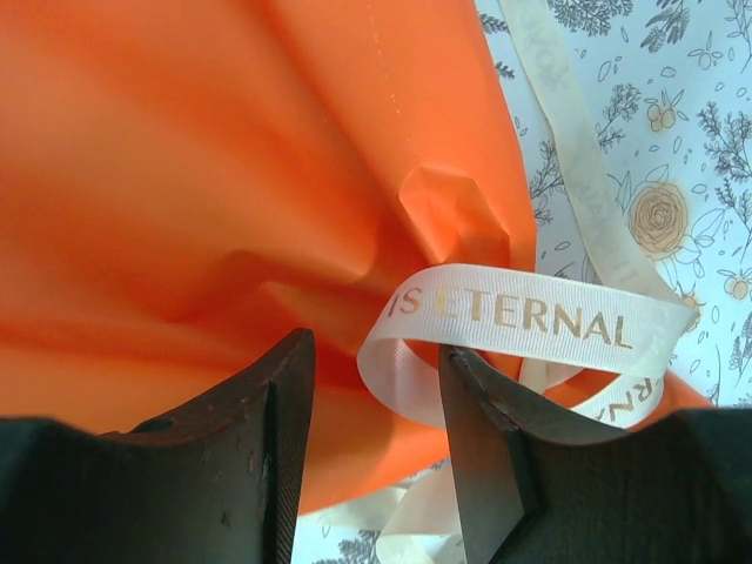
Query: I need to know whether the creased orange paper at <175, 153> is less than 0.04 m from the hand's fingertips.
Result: No
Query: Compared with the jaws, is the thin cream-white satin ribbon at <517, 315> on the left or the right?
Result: right
